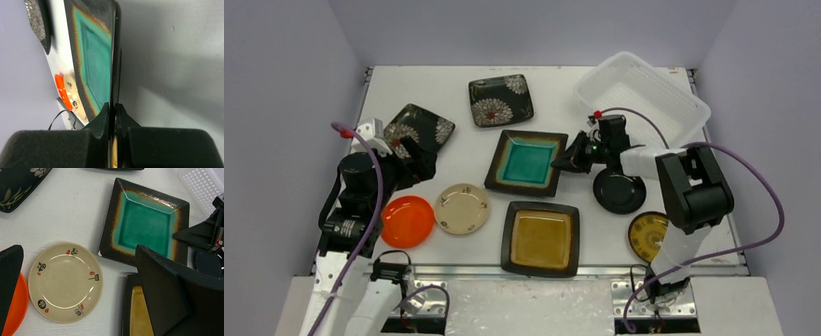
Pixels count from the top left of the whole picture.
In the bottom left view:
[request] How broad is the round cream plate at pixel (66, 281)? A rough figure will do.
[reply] Approximately 152 millimeters.
